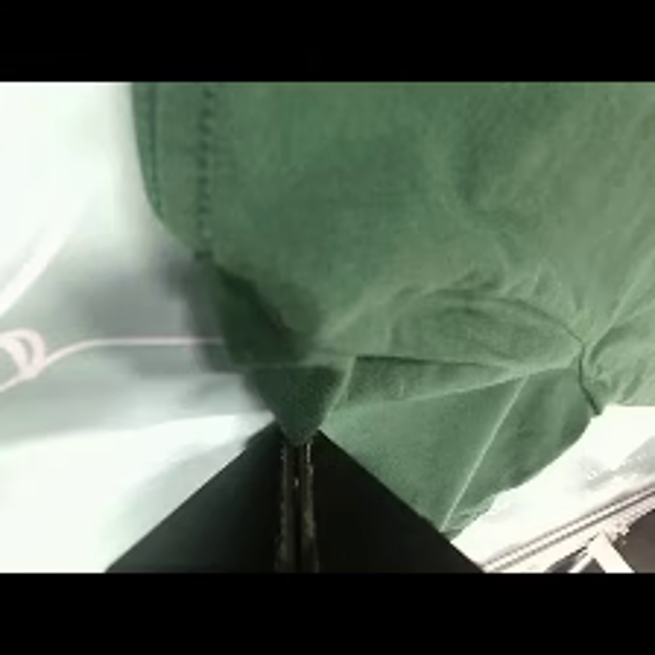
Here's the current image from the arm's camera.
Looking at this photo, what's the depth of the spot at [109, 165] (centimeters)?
10.0 centimeters
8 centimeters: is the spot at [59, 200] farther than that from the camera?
yes
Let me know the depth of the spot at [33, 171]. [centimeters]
9.5 centimeters
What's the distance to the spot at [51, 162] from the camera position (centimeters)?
9.6 centimeters
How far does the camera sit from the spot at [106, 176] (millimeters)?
101 millimeters
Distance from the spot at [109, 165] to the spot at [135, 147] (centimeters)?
0.5 centimeters
